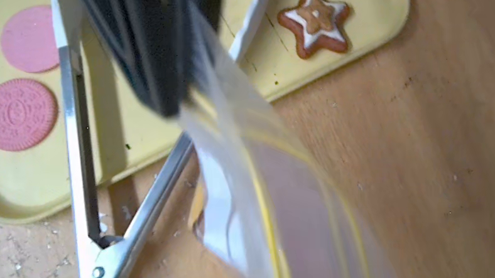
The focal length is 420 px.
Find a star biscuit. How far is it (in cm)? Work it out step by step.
Pixel: (317, 22)
Endpoints: (295, 38), (349, 5)
Size in the image = sqrt((349 - 295)**2 + (38 - 5)**2) = 63 px
Actual size ~ 4.5 cm
Distance = focal length * actual size / size in the image = 420 * 4.5 / 63 = 30.0 cm
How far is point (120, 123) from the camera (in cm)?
27.0
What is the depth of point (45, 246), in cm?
24.9
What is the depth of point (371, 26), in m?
0.310
